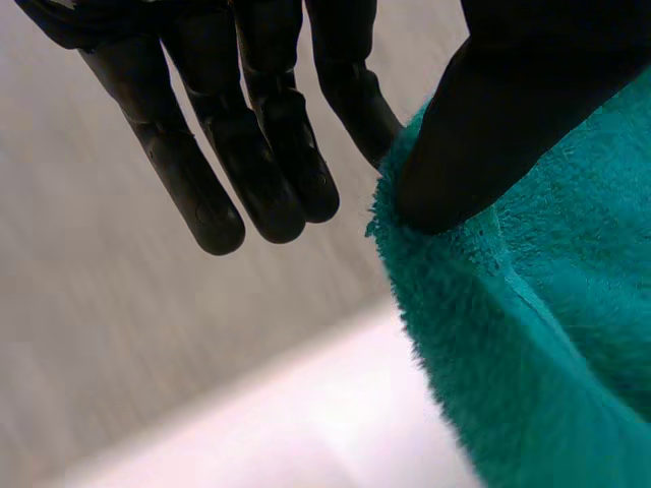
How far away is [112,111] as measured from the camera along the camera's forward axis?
1.665 feet

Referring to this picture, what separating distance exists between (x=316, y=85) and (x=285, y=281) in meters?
0.299

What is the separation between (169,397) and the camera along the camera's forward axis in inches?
22.16

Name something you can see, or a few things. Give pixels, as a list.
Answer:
- towel [539, 337]

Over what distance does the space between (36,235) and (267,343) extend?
1.098 ft

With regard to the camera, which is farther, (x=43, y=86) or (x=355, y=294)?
(x=355, y=294)

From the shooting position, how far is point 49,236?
0.496m

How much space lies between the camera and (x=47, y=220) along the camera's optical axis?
1.619 feet

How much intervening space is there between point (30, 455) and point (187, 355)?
0.224 meters

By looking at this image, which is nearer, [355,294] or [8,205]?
[8,205]

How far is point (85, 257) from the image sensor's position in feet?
1.680

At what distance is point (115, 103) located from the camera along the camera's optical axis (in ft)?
1.666

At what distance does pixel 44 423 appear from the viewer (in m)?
0.512

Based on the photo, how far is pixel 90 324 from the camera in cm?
52.1

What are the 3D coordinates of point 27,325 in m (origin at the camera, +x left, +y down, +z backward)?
(0.375, 0.099, -0.497)

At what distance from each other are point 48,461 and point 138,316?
0.215 metres

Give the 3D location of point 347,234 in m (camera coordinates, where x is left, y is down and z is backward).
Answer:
(-0.033, -0.021, -0.639)
